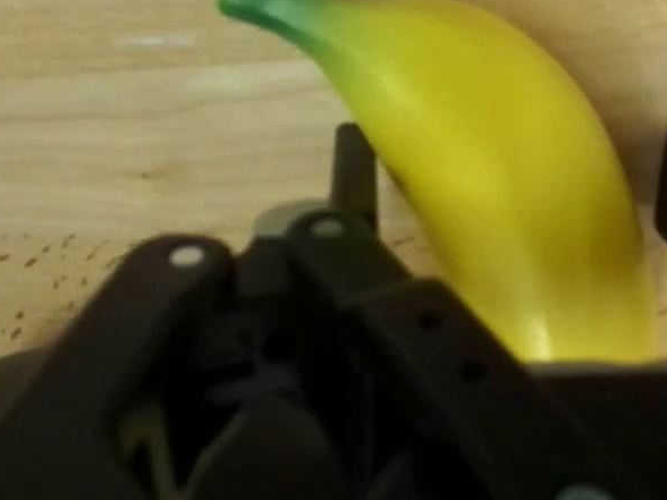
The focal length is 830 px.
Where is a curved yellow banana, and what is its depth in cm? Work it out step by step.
Pixel: (478, 119)
Endpoints: (402, 191), (556, 62)
Span in the image = √((556 − 402)² + (191 − 62)²) = 201 px
Real span ≈ 3.4 cm
Distance = focal length × real span ÷ span in the image = 830 × 3.4 ÷ 201 = 14.0 cm
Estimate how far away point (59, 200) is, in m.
0.20
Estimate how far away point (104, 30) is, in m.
0.17
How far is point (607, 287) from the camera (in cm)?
14.2
